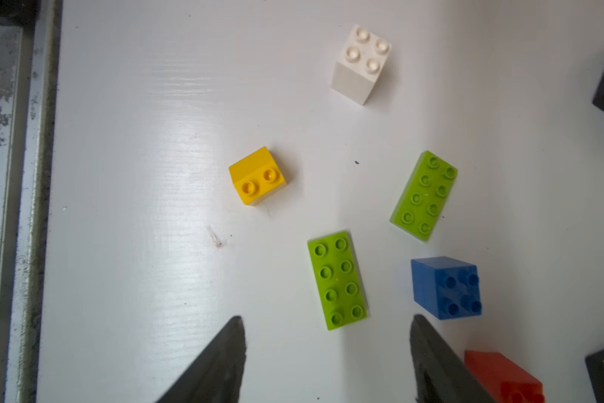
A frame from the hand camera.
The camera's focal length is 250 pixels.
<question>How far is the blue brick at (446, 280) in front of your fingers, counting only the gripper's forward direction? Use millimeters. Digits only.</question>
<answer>62</answer>
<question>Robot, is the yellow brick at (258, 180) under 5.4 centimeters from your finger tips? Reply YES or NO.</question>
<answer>NO</answer>
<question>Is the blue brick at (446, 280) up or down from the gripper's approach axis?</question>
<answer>down</answer>
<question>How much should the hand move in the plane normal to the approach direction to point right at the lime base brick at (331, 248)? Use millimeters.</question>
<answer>2 right, 37 down</answer>
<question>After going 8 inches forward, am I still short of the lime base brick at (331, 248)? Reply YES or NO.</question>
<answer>NO</answer>
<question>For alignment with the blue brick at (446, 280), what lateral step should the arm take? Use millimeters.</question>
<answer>76 right</answer>
